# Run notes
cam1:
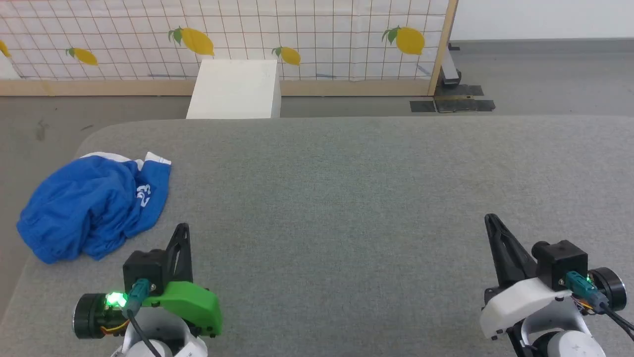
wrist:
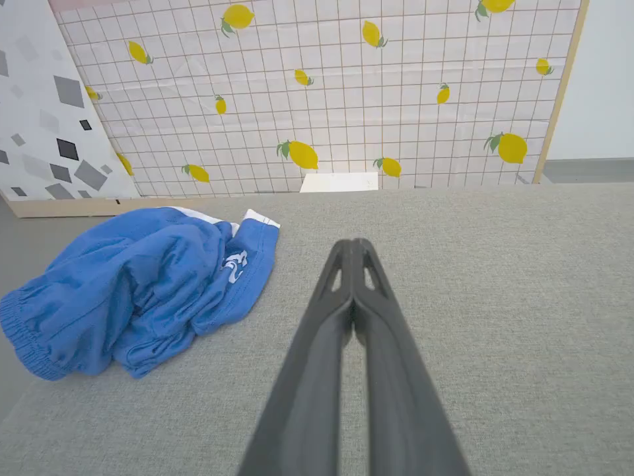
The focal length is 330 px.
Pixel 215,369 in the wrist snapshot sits 10 inches from the camera.
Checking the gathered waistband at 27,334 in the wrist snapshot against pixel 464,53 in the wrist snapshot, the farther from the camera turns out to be pixel 464,53 in the wrist snapshot.
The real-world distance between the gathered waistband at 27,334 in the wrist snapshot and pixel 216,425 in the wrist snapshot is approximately 6 inches.
